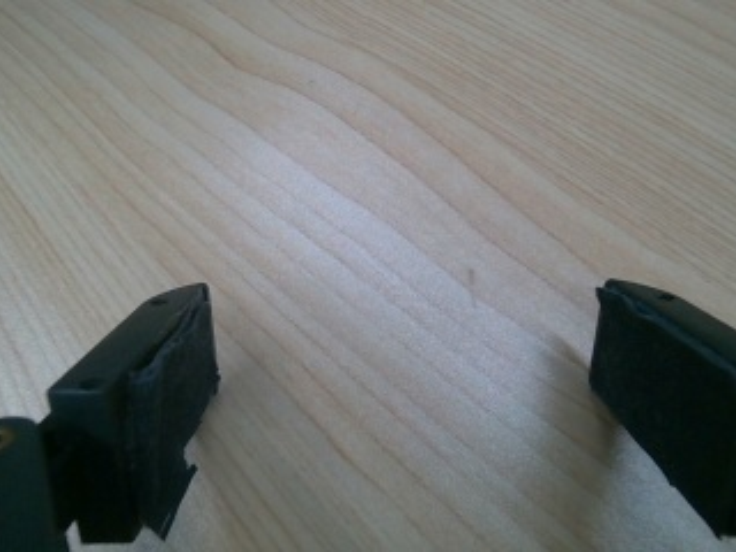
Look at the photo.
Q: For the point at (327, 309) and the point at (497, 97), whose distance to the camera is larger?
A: Looks like the point at (497, 97).
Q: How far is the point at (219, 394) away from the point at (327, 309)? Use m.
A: Roughly 0.029 m.
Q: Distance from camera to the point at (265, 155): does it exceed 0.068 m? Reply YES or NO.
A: YES.
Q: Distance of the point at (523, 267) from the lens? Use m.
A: 0.117 m from the camera.
